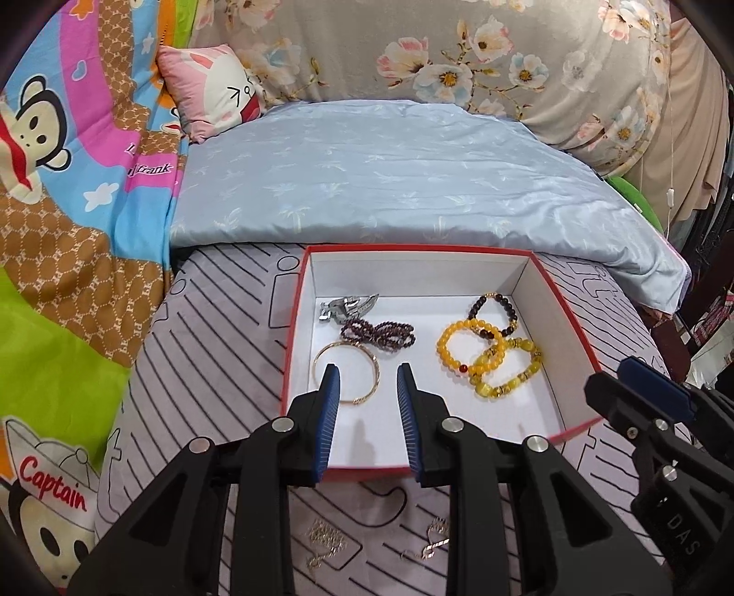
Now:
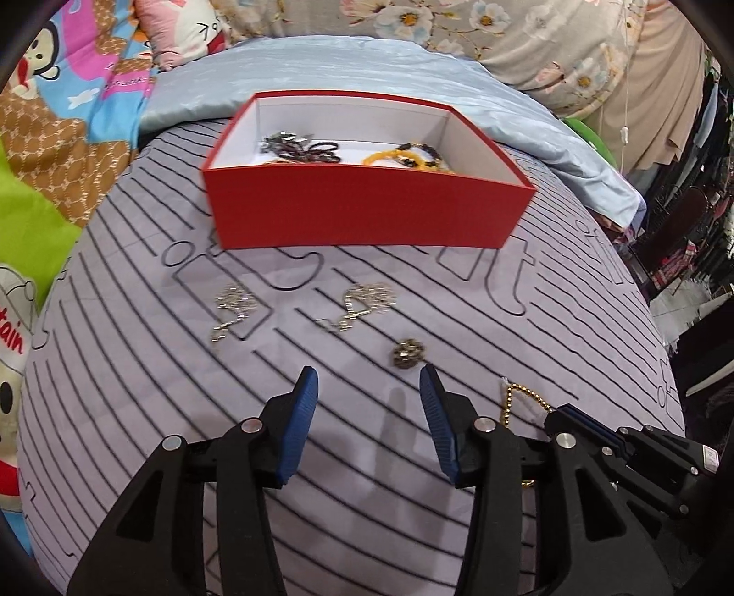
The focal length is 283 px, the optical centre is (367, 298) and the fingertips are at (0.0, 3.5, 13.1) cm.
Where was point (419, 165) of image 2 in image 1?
[497, 337]
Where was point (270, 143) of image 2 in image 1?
[331, 311]
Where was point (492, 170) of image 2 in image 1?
[574, 358]
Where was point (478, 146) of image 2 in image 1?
[557, 314]
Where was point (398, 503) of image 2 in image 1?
out of view
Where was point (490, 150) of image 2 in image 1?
[569, 324]
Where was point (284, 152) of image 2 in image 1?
[350, 331]
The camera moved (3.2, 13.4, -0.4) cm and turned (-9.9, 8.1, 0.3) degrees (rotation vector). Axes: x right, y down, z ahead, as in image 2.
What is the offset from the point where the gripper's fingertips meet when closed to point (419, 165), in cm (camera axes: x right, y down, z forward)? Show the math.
Same point in image 1: (497, 337)
Lens distortion: too large to triangulate
Estimated depth ≈ 26.3 cm
Right of the camera ≈ 5.4 cm
Down from the camera ≈ -13.6 cm
From the fingertips = (right, down, depth) − fingertips = (5.4, -13.6, 26.3) − (0.0, 3.5, 13.1) = (5.4, -17.1, 13.2) cm
Between the fingers? no
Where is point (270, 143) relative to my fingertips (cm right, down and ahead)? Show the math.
Same point in image 1: (331, 311)
Lens distortion: too large to triangulate
Estimated depth ≈ 25.8 cm
Right of the camera ≈ -10.4 cm
Down from the camera ≈ -16.6 cm
From the fingertips = (right, down, depth) − fingertips = (-10.4, -16.6, 25.8) − (0.0, 3.5, 13.1) = (-10.4, -20.1, 12.7) cm
Between the fingers? no
